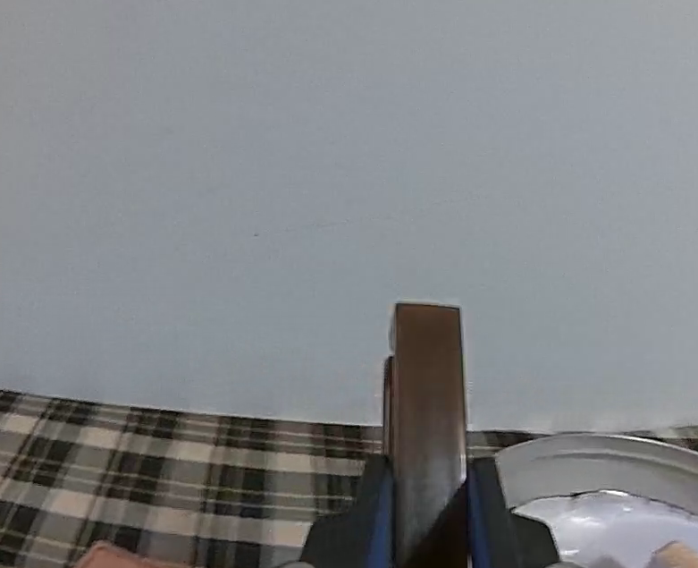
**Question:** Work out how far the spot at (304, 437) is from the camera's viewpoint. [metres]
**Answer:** Approximately 0.40m

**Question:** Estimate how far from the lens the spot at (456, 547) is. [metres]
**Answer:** Approximately 0.10m

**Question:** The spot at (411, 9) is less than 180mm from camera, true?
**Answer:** No

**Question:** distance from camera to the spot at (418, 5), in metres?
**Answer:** Approximately 0.33m

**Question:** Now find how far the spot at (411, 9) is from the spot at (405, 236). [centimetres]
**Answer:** Approximately 16cm

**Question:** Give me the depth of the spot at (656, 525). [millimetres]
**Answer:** Approximately 299mm

